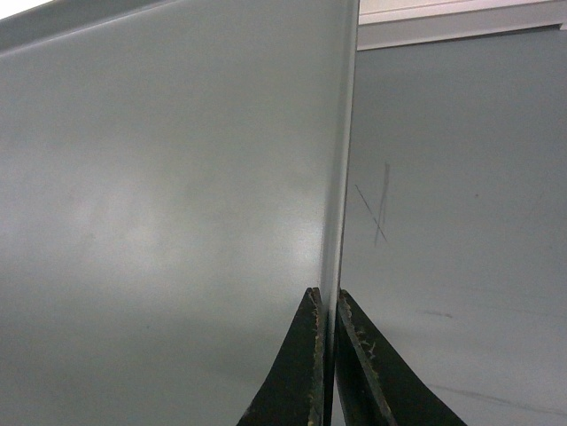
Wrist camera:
| the spot at <128, 67> or the spot at <97, 198> farther away | The spot at <128, 67> |
| the spot at <295, 266> or the spot at <88, 167> farther away | The spot at <88, 167> |
| the spot at <275, 324> or the spot at <99, 255> farther away | The spot at <99, 255> |
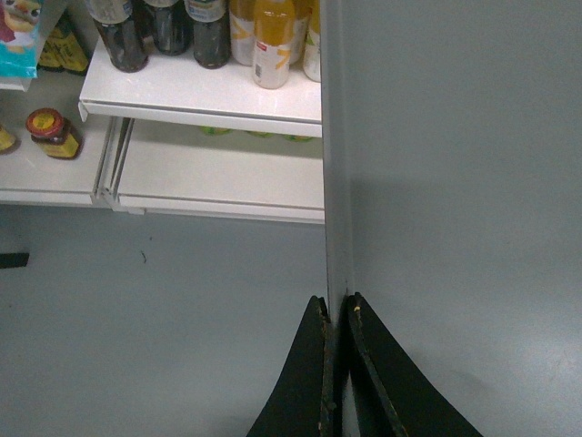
| the spot at <120, 52> or the spot at <469, 289> farther away | The spot at <120, 52> |
| the spot at <361, 231> or the spot at <172, 55> farther away | The spot at <172, 55> |
| the spot at <452, 37> or the spot at <91, 137> farther away | The spot at <91, 137> |
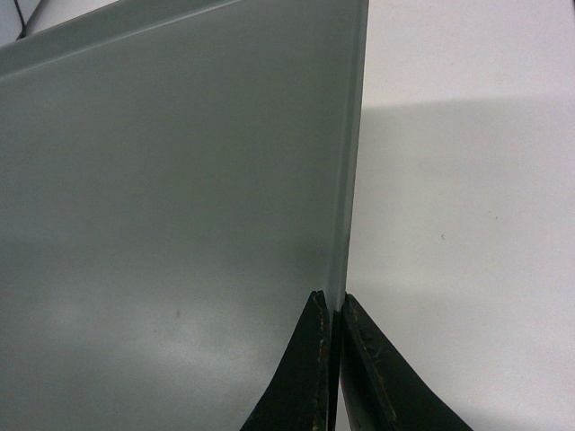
| the spot at <345, 383> or the spot at <425, 228> farther away | The spot at <425, 228> |
| the spot at <499, 136> or the spot at <307, 290> farther away | The spot at <499, 136> |
| the spot at <423, 39> or the spot at <326, 376> farther away | The spot at <423, 39> |
